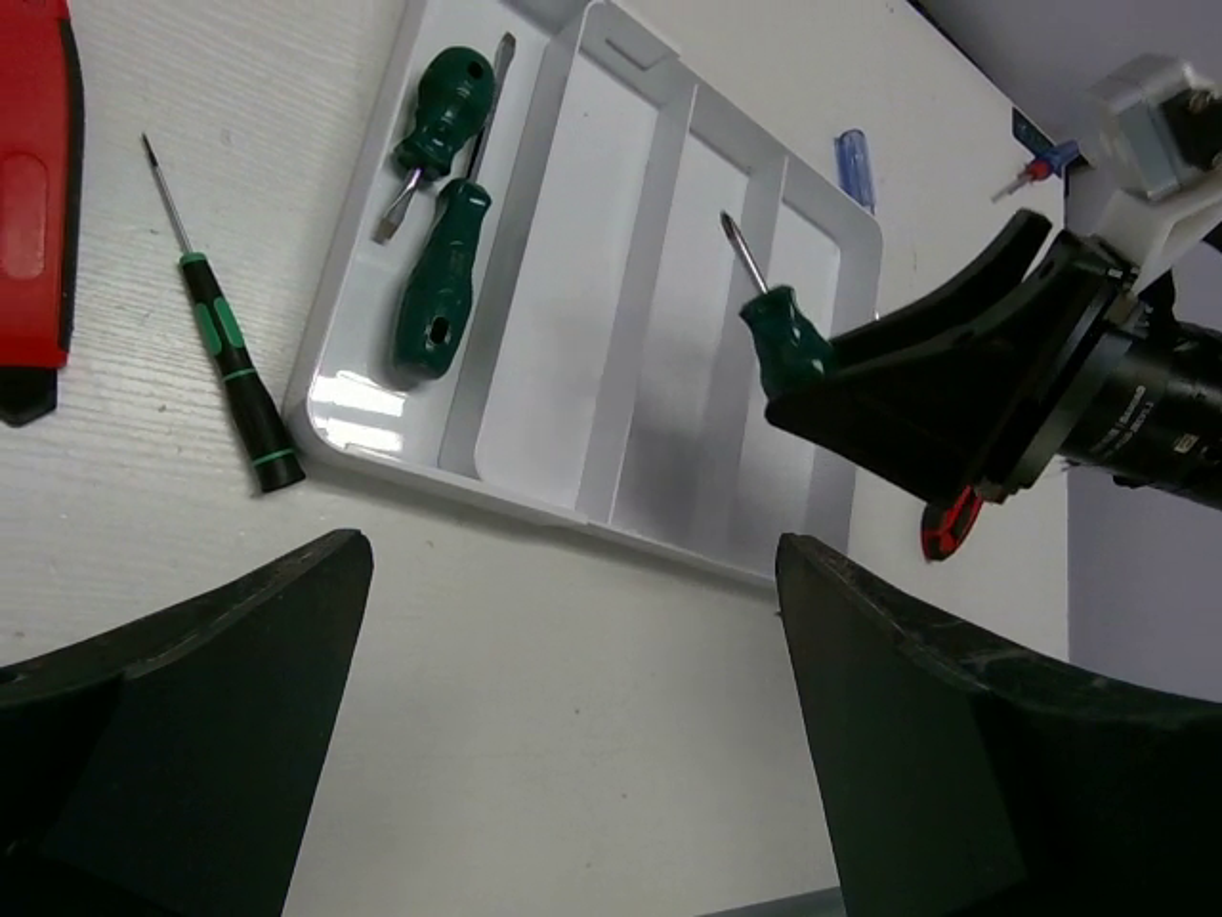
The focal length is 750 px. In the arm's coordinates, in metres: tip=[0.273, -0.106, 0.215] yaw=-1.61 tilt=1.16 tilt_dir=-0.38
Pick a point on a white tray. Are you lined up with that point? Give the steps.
White tray: pixel (596, 405)
Going straight down, the gripper lands at: (285, 564)
Error right in the image ≈ 0.153 m
Error up in the image ≈ 0.088 m
Image right, in the arm's axes = (cos(yaw), sin(yaw)) = (cos(-1.61), sin(-1.61)) = (-0.039, -0.999)
Image up, in the arm's axes = (-sin(yaw), cos(yaw)) = (0.999, -0.039)
Move = error right × image right + error up × image up = 0.153 × (-0.039, -0.999) + 0.088 × (0.999, -0.039) = (0.082, -0.156) m
New position = tip + move = (0.273, -0.106) + (0.082, -0.156) = (0.355, -0.262) m
Distance to move = √(0.082² + (-0.156)²) = 0.176 m
Lined up (within 0.02 m)? 0.176 ≥ 0.02, so no
